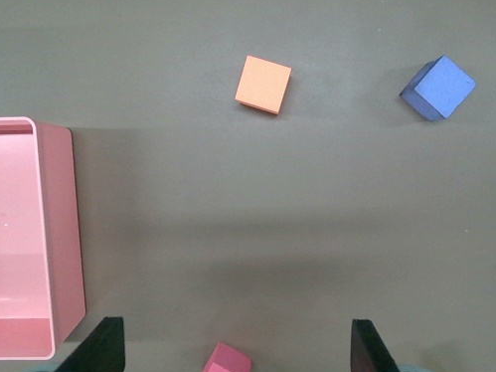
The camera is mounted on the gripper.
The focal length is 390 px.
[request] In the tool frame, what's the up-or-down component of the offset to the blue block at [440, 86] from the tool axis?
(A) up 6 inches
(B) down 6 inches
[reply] (A)
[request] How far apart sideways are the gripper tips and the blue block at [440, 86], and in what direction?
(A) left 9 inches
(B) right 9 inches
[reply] (B)
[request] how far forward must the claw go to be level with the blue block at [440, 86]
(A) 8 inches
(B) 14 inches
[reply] (B)
